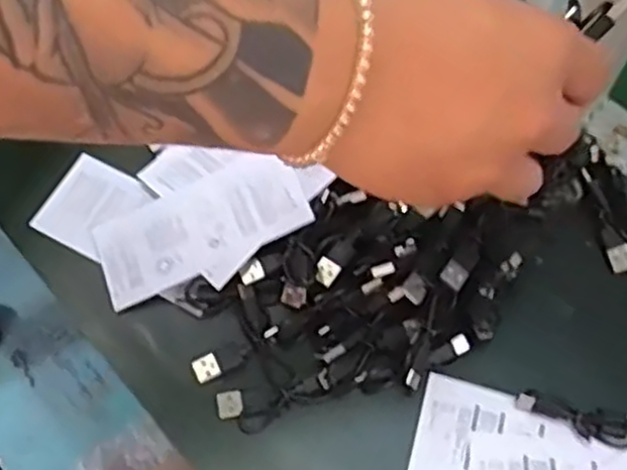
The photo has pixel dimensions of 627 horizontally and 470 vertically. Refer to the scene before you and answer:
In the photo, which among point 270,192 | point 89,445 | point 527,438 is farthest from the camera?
point 89,445

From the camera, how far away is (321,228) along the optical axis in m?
0.395

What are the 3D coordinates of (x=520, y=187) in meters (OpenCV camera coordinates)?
(0.082, -0.019, 0.295)

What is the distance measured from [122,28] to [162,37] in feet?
0.038

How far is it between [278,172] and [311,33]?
0.632ft

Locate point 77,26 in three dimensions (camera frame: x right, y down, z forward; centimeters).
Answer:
(-5.5, -4.9, 16.8)

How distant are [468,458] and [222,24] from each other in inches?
10.07

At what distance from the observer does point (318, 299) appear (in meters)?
0.390

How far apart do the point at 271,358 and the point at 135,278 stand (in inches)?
3.44

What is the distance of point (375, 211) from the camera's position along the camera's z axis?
0.402 m

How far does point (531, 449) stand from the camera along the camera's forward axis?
36.3 centimetres

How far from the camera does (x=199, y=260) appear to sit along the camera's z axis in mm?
395

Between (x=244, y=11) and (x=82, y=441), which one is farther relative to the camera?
(x=82, y=441)

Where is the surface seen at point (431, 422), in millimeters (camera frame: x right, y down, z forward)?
(59, 94, 369)

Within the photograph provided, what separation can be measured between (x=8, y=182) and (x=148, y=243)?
10.1 cm

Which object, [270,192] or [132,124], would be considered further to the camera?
[270,192]

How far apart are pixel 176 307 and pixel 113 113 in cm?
21.9

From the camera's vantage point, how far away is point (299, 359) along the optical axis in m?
0.388

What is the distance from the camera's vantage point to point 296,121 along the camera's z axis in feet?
0.753

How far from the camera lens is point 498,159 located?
265mm

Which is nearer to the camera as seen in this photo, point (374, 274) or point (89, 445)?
point (374, 274)

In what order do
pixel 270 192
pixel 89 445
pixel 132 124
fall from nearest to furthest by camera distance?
pixel 132 124 < pixel 270 192 < pixel 89 445

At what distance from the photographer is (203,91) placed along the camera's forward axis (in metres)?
0.200
